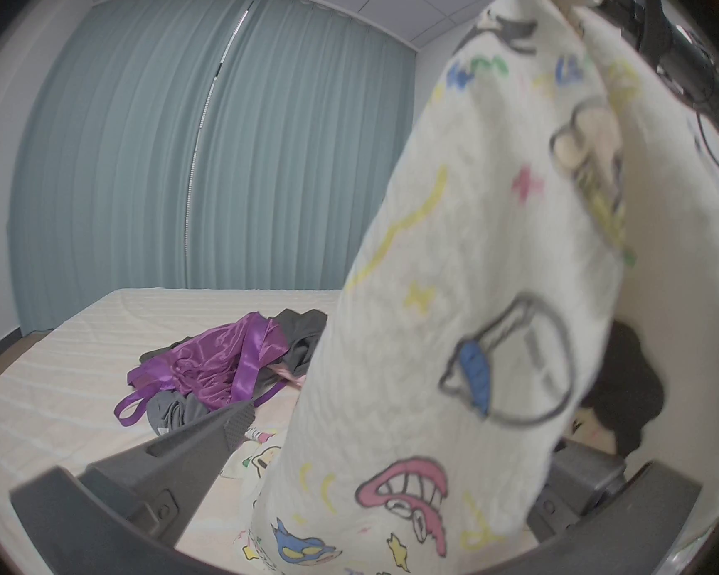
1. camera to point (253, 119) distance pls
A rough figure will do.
44in.
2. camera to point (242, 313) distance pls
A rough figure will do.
30in.
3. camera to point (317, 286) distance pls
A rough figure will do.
64in.
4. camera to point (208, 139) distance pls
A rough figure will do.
40in.
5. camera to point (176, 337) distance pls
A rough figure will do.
19in.
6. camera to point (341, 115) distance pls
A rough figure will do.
55in.
